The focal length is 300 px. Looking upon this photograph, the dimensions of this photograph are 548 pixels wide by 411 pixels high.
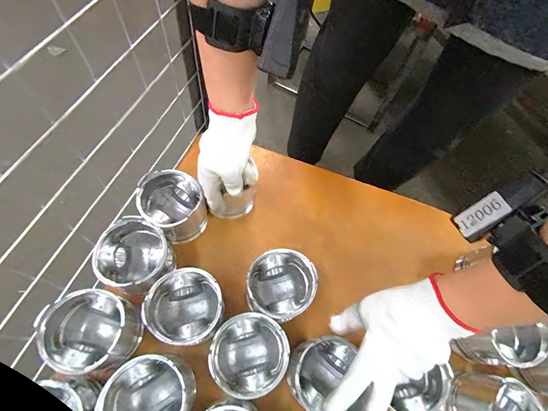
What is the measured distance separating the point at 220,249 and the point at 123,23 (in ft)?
1.048

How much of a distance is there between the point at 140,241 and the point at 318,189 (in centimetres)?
31.1

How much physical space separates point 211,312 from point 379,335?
8.67 inches

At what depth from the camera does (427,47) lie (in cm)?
69.3

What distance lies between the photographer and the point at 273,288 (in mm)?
435

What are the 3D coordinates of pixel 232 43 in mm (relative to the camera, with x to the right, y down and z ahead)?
(-38, -147, 267)

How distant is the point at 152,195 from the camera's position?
45.6 centimetres

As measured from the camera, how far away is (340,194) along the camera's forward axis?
21.50 inches

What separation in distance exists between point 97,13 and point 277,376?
0.403 m

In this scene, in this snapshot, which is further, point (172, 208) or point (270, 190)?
point (270, 190)

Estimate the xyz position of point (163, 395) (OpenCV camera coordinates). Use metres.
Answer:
(-0.135, 0.231, 0.361)

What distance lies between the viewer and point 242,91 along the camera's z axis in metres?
0.310

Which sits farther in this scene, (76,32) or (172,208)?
(172,208)

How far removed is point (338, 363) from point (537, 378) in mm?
272

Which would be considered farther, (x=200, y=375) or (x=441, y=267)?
(x=441, y=267)

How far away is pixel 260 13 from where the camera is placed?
0.261 m

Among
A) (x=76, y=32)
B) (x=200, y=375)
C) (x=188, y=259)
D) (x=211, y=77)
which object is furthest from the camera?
(x=188, y=259)

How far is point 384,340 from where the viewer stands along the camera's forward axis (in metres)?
0.302

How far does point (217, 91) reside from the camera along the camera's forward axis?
310mm

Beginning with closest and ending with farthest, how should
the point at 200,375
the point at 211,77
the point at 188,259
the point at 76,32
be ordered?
the point at 76,32
the point at 211,77
the point at 200,375
the point at 188,259

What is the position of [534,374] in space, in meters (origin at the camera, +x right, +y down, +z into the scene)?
(0.352, 0.228, 0.399)

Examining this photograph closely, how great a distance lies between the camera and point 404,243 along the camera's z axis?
1.630ft

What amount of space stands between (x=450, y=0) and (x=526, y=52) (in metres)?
0.110
